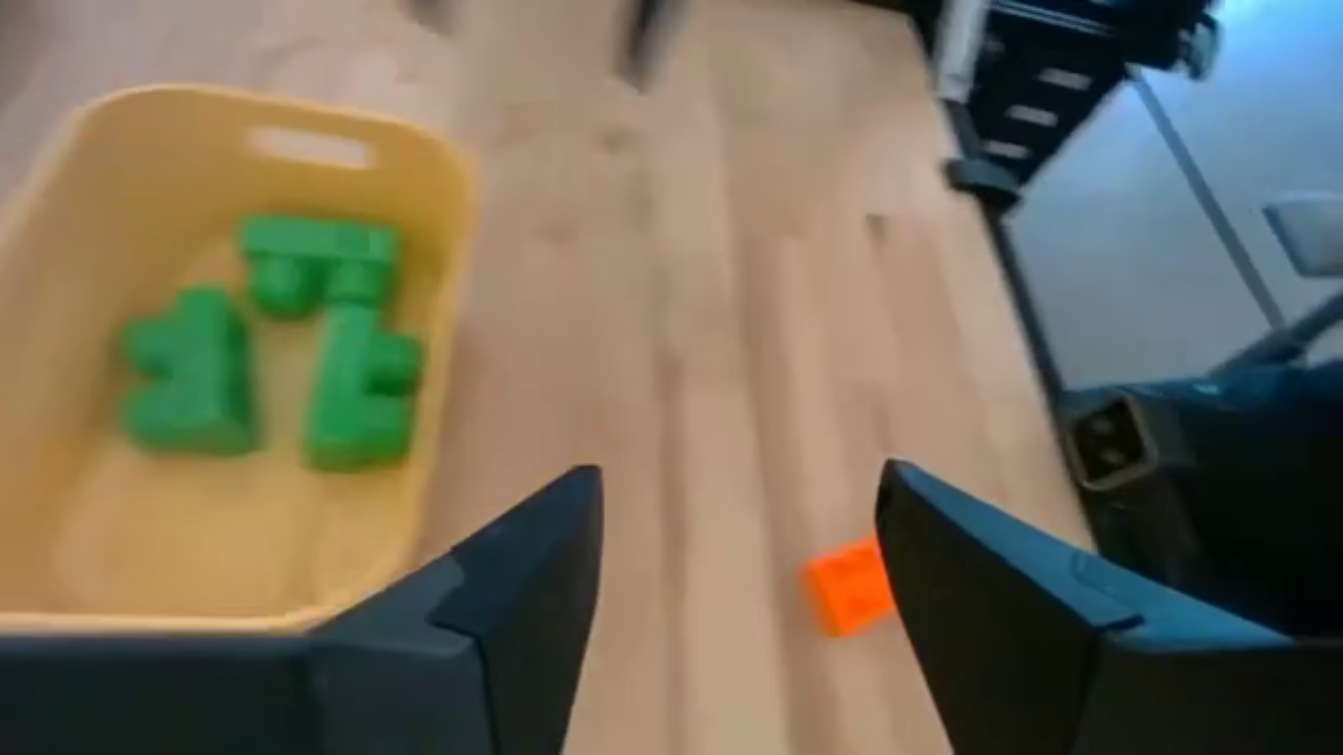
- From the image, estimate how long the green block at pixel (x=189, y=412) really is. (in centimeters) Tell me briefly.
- Probably 6.6 centimetres.
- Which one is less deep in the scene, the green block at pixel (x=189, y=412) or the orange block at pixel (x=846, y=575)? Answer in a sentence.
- That's the green block.
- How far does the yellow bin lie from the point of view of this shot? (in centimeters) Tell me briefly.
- Around 25.6 centimetres.
